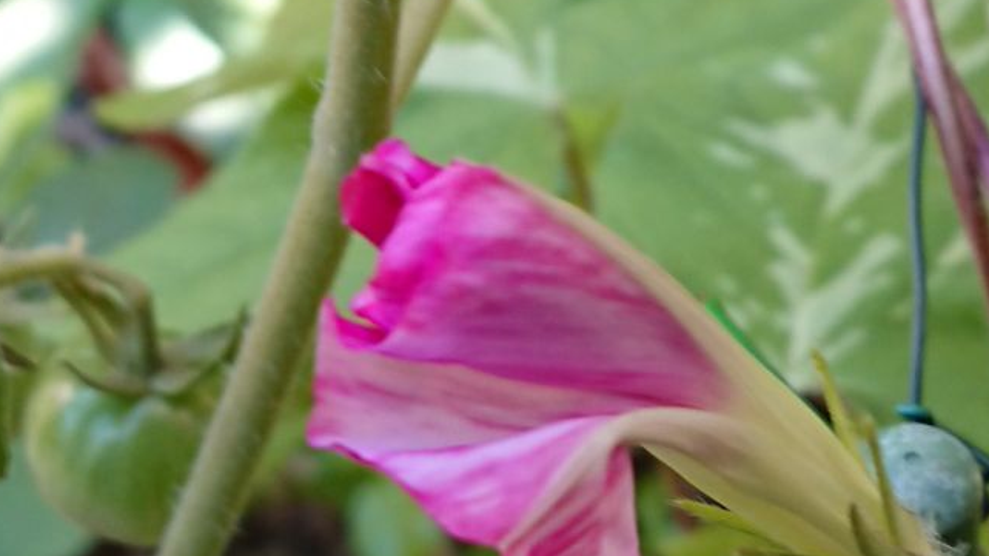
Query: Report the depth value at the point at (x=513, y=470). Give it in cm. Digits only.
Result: 26.7
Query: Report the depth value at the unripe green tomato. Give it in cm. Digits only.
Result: 40.1
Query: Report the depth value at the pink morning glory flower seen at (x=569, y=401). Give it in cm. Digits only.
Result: 28.0
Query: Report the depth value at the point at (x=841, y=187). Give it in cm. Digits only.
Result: 49.1
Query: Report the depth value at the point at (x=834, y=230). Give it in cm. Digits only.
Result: 48.4
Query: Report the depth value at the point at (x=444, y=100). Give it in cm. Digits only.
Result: 55.1
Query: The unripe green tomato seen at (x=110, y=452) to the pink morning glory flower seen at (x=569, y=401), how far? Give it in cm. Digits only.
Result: 13.8
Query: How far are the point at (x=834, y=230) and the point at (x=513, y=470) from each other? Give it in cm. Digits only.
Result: 22.9
